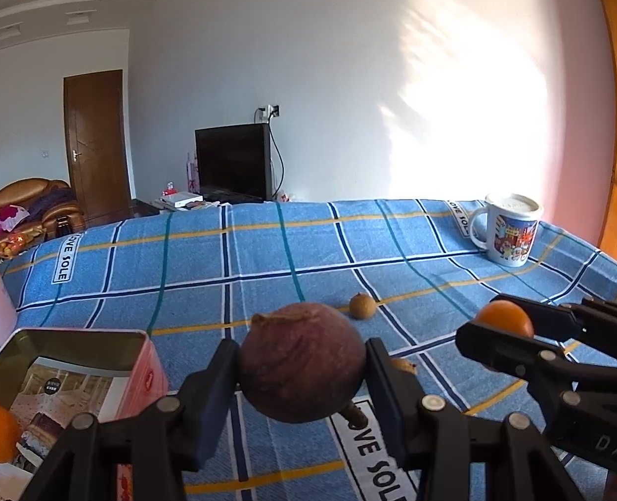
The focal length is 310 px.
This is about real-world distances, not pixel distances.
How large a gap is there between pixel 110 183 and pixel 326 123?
351.9 centimetres

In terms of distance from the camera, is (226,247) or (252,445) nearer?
(252,445)

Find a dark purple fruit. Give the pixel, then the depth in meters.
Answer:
(302, 363), 0.090 meters

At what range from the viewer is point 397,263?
389 millimetres

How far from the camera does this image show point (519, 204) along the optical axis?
0.383 m

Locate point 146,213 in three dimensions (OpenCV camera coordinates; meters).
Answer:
(-2.009, -0.489, 3.357)

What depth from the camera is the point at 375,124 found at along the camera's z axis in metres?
1.247

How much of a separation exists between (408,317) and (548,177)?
3.313 feet

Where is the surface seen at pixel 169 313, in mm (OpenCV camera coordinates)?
(-143, 63, 282)

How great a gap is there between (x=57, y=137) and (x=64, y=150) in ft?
0.751

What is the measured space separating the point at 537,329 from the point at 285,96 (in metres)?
1.696

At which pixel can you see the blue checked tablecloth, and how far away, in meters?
(260, 277), 0.344 meters

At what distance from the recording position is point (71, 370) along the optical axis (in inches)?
7.29

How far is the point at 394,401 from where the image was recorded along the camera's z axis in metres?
0.076

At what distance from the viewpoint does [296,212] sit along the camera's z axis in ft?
1.382

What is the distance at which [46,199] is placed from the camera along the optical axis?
90.74 inches

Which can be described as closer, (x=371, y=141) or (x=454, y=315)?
(x=454, y=315)

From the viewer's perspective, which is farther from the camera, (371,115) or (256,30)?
(256,30)

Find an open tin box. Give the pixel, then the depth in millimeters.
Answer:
(77,341), 180 millimeters

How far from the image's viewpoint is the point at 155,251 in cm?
34.7
